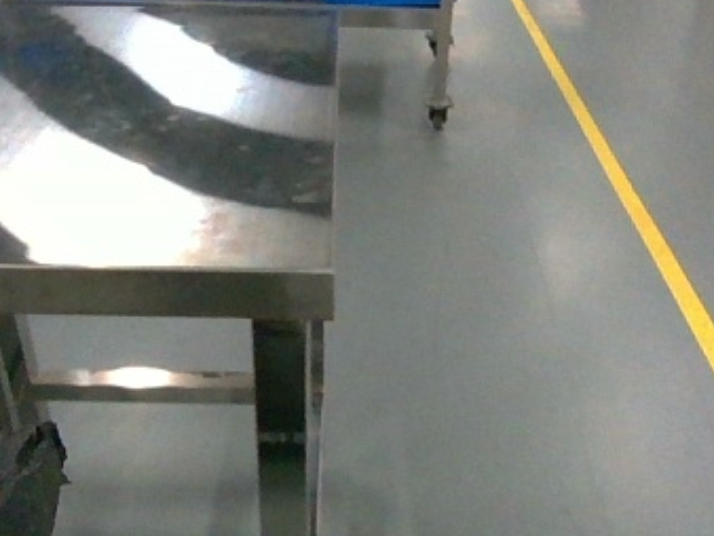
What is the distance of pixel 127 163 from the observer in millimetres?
666

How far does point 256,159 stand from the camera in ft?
2.212

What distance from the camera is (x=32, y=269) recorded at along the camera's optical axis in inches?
20.70

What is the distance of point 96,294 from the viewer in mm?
533

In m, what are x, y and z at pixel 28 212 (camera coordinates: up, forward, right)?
(0.040, 0.590, -0.233)

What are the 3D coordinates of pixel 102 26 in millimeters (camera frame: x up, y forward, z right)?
(288, 991, -303)

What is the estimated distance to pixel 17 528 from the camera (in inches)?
3.37

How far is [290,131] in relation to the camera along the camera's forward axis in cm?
72.5

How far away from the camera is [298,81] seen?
2.762ft

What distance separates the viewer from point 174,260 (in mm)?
537

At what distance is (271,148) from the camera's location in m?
0.696

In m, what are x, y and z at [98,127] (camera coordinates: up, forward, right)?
(0.122, 0.727, -0.225)
